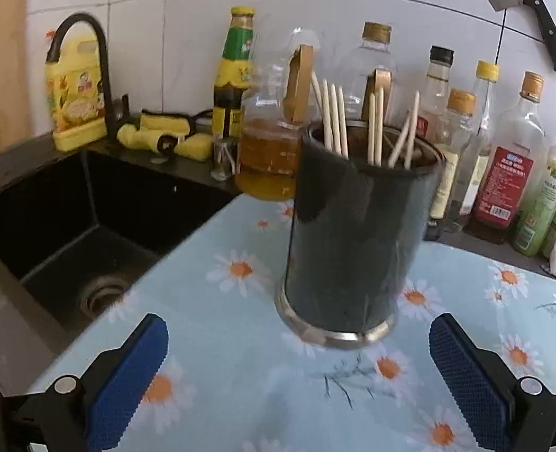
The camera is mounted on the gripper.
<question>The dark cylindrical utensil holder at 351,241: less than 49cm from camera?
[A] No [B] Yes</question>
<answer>[B]</answer>
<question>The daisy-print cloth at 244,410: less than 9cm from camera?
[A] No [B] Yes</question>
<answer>[A]</answer>
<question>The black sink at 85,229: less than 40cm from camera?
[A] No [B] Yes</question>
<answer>[A]</answer>
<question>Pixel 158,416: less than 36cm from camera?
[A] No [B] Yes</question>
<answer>[B]</answer>
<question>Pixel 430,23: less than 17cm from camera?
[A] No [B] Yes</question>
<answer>[A]</answer>
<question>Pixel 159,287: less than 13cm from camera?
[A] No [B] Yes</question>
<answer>[A]</answer>
